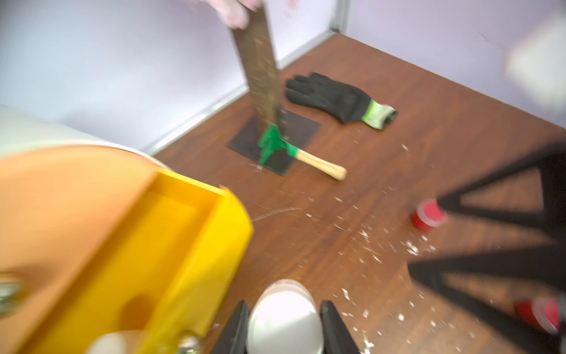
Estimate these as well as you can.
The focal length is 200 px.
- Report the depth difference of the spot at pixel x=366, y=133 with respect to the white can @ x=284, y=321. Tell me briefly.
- The spot at pixel x=366, y=133 sits 32.5 cm further back.
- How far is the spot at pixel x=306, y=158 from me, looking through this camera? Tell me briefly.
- It's 35.7 cm away.
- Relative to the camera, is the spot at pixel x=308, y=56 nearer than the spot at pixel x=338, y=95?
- no
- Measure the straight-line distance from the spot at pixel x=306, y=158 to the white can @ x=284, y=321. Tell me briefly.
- Around 30.0 cm.
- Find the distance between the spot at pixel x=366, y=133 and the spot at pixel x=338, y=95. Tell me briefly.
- Straight line: 10.3 cm.
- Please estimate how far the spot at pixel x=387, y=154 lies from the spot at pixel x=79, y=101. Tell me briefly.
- That's roughly 54.1 cm.
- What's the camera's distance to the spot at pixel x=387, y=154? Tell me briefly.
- I'd say 37.7 cm.
